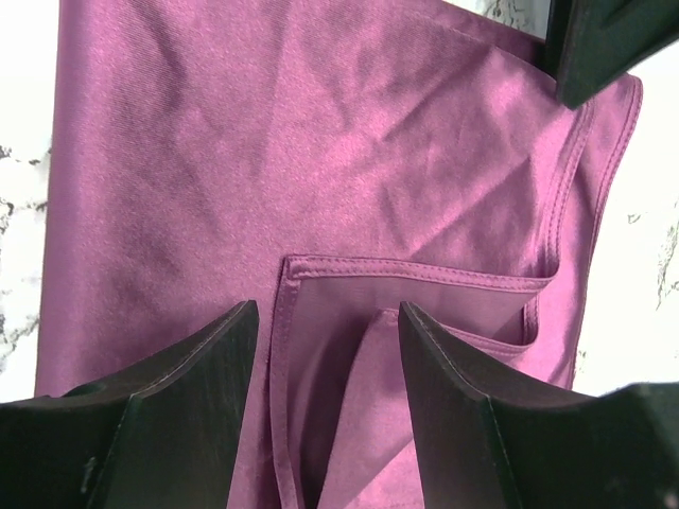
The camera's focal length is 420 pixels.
Under 4 cm from my fingertips to the cloth at pixel (331, 161)? Answer yes or no.
Answer:
no
